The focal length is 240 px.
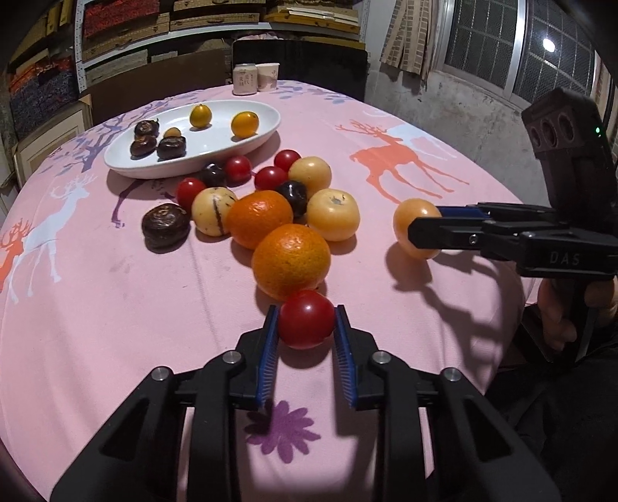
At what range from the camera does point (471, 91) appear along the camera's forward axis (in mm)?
894

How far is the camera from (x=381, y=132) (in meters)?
0.375

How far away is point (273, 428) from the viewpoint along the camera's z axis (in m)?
0.092

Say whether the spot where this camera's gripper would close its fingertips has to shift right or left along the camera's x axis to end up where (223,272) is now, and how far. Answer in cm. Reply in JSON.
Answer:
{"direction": "left", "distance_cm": 5.7}

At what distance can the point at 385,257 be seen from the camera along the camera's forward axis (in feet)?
0.584

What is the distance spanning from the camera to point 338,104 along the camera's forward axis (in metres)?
0.469

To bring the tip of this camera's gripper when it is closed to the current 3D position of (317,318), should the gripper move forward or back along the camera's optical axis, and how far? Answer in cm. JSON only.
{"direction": "back", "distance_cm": 2.6}

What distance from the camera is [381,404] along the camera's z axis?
6.2 cm

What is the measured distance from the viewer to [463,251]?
7.36 inches

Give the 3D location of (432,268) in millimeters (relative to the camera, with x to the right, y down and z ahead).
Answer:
(102, 12, 171)

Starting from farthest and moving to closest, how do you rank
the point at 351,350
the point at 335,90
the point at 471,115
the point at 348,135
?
1. the point at 335,90
2. the point at 471,115
3. the point at 348,135
4. the point at 351,350

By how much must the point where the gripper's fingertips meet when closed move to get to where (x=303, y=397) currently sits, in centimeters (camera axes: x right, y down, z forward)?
(-0.1, 3.8, -2.5)

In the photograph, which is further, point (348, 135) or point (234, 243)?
point (348, 135)

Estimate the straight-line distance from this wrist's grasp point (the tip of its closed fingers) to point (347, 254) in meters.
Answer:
0.067

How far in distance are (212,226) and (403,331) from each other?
0.498 ft

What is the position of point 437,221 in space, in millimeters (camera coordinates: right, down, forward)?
(75, -19, 119)

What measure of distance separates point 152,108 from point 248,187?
53.4 centimetres

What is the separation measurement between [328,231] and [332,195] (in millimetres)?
29

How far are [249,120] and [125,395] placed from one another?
0.310 m

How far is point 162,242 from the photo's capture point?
160 mm

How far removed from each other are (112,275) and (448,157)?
48.3 centimetres

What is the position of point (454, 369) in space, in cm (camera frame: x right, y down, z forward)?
(5.2, 4.0, 6.4)

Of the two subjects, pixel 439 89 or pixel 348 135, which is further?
pixel 439 89

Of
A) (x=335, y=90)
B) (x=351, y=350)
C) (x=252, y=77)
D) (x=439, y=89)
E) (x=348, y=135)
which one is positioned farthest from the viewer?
(x=335, y=90)

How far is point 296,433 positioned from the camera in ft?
0.300

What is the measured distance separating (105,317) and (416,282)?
22.8 centimetres

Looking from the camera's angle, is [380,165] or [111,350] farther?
[380,165]
